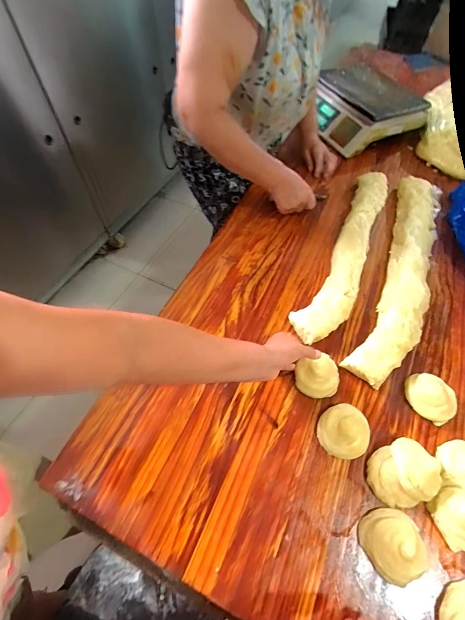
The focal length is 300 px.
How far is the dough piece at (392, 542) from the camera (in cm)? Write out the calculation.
Opposite edges: (371, 510), (415, 579)
True span: about 11.2 cm
Apparent span = sqrt((415 - 371)^2 + (579 - 510)^2) = 82 px
Depth = focal length * true span / apparent span = 300 * 11.2 / 82 = 41.0 cm
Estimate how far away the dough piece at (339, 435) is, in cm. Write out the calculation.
Opposite edges: (343, 403), (343, 460)
True span: about 9.3 cm
Apparent span = 460 - 403 = 57 px
Depth = focal length * true span / apparent span = 300 * 9.3 / 57 = 48.9 cm
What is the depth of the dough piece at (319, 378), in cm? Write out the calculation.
Opposite edges: (321, 352), (321, 398)
True span: about 8.2 cm
Apparent span = 398 - 352 = 46 px
Depth = focal length * true span / apparent span = 300 * 8.2 / 46 = 53.5 cm
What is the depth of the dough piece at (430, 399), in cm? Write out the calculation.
Opposite edges: (408, 377), (452, 418)
True span: about 10.5 cm
Apparent span = sqrt((452 - 408)^2 + (418 - 377)^2) = 60 px
Depth = focal length * true span / apparent span = 300 * 10.5 / 60 = 52.5 cm
